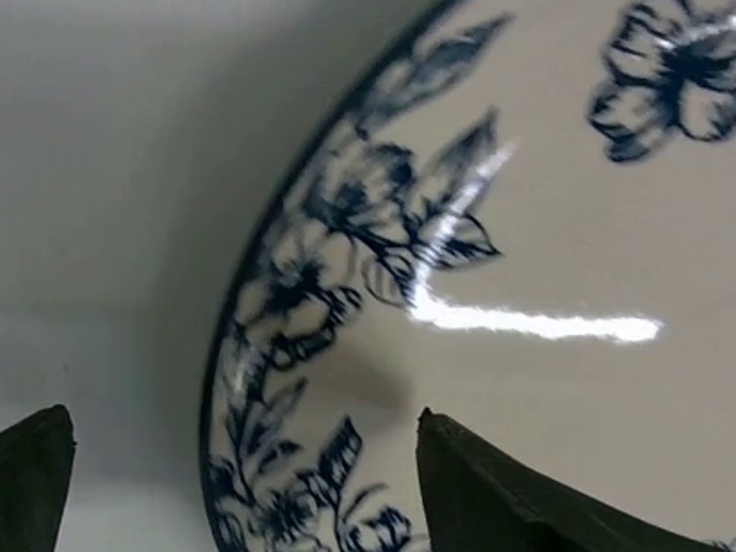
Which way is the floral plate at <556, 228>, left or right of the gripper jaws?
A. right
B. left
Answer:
A
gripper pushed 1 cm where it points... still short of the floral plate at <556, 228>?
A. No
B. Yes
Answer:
B
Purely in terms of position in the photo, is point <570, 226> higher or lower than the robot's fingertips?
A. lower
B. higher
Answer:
B
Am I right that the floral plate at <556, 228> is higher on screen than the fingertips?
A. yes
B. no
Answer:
A
